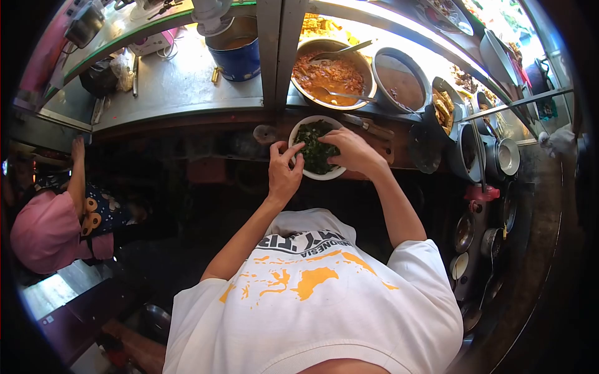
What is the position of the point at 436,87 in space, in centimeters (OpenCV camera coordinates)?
(54.7, -37.4, 53.8)

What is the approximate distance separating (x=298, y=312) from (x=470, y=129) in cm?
95.0

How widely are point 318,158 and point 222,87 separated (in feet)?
1.15

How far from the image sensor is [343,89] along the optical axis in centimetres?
47.2

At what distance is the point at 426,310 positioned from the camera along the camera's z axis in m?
0.14

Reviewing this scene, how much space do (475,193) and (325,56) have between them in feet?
3.35

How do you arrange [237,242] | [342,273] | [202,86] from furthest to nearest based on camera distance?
[202,86] > [237,242] > [342,273]

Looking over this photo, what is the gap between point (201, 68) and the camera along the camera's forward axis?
47.4 cm

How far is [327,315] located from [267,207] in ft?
0.78

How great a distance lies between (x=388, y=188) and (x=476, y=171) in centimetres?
61.9

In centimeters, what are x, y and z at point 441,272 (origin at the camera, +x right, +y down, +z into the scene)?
(23.4, 14.7, 22.0)

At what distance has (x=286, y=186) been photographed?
369 mm

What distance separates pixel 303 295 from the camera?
0.658ft

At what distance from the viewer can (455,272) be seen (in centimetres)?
68.1

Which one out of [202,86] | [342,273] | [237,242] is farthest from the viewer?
[202,86]

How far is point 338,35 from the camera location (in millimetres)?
512

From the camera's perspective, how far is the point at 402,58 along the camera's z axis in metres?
0.46

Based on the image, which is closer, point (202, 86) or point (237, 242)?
point (237, 242)

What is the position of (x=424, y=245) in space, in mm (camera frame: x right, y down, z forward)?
(243, 122, 294)

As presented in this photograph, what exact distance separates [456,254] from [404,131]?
0.73 metres

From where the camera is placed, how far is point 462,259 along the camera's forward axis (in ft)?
2.27

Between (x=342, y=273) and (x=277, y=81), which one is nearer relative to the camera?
(x=342, y=273)
